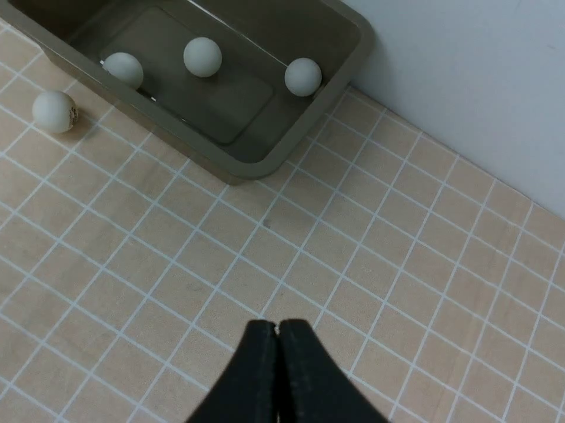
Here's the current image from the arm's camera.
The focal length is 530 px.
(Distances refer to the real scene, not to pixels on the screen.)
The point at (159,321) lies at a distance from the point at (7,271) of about 13.8 cm.
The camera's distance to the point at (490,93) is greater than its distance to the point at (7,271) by 7.6 cm.
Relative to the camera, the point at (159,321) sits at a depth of 46.6 cm.
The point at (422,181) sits 58.7 cm from the camera.
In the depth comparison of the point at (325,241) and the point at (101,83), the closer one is the point at (101,83).
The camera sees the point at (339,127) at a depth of 59.2 cm.
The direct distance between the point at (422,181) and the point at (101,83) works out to 34.3 cm.
